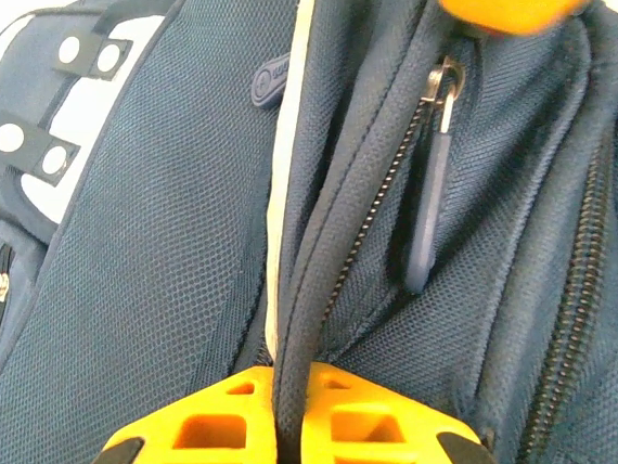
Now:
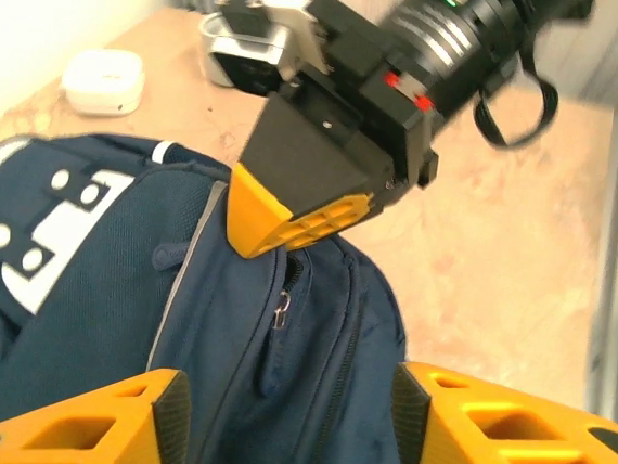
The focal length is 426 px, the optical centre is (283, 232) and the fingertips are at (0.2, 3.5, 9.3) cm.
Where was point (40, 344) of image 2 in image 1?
[71, 262]
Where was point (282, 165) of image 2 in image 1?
out of view
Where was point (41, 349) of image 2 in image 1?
[73, 269]
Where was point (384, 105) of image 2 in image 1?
out of view
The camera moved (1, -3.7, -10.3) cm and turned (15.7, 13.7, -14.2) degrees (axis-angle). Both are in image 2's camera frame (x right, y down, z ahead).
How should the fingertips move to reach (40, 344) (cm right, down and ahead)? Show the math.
In image 1: (71, 262)
Lens distortion: small
Corrected for the turn = (71, 262) rotated by (-15.7, -13.7, 14.2) degrees = (-108, 319)
Shift in x = -108 - 40 = -148 px
Pixels from centre = -108 - 283 = -391 px
Depth = (focal length * move right - pixels from centre * move ahead) / shift = (426 * 1 - (-391) * (-10.3)) / (-148) = (426 - 4027.3) / (-148) = -3601.3 / (-148) = 24.3 cm
Right of the camera: about -14.0 cm
Down from the camera: about 6.5 cm
From the fingertips = (right, down, depth) - fingertips = (-14.0, 6.5, 24.3) - (0.2, 3.5, 9.3) = (-14.2, 3.0, 15.0) cm
Would the fingertips close on that exact spot? no
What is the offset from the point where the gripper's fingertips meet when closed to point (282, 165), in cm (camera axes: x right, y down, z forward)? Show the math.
In image 1: out of view, so can't triangulate
Estimated depth: about 16.0 cm
Right of the camera = (x - centre x) * depth / focal length = (282 - 283) * 16.0 / 426 = 0.0 cm
Down from the camera = (y - centre y) * depth / focal length = (165 - 232) * 16.0 / 426 = -2.5 cm
From the fingertips = (right, down, depth) - fingertips = (0.0, -2.5, 16.0) - (0.2, 3.5, 9.3) = (-0.2, -6.0, 6.7) cm
Would the fingertips close on that exact spot? no
